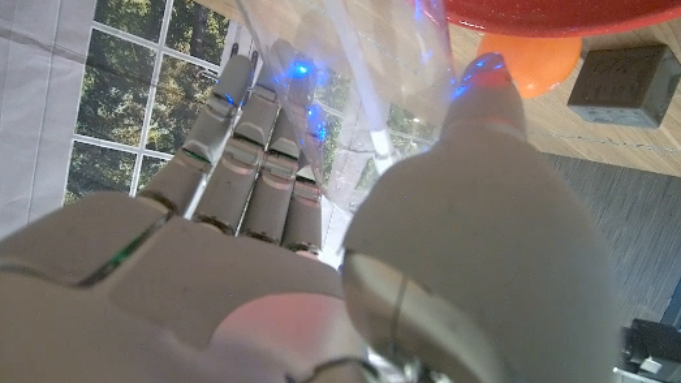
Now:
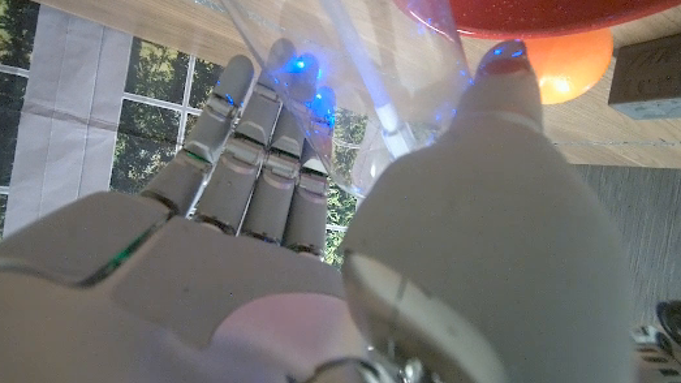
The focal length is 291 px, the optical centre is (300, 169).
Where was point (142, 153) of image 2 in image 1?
[113, 91]
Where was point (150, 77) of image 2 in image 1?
[123, 7]
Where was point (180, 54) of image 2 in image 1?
out of view
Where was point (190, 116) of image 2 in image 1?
[167, 57]
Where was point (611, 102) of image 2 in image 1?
[570, 103]
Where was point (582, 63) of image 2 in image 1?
[552, 64]
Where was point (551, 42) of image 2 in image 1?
[527, 41]
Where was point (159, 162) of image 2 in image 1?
[131, 102]
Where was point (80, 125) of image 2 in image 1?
[42, 52]
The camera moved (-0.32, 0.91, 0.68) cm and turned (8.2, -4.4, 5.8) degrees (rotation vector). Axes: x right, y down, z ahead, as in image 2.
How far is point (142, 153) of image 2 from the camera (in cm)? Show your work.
In image 1: (113, 91)
Lens distortion: small
With the camera's turn undone = (113, 91) rotated by (-8.2, 4.4, -5.8) degrees = (142, 153)
Disparity in x = 142 - 142 = 0 px, too small to triangulate
Depth ≈ 59.0 cm
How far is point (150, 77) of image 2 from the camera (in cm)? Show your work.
In image 1: (123, 7)
Lens distortion: small, but non-square pixels can throw off triangulation
Depth ≈ 58.6 cm
